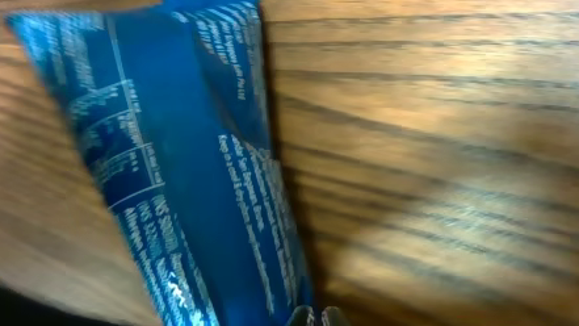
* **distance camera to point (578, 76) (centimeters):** 8
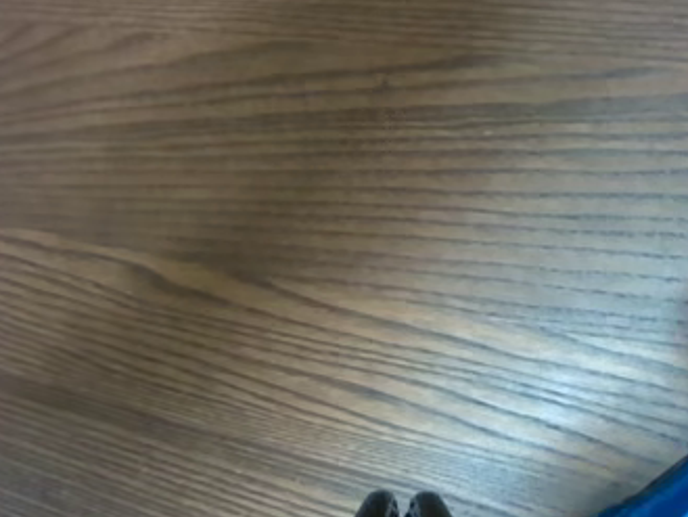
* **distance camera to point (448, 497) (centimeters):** 27
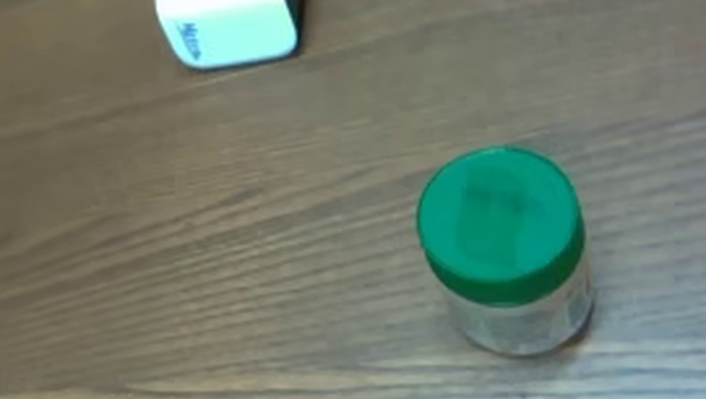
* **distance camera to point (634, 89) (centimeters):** 49
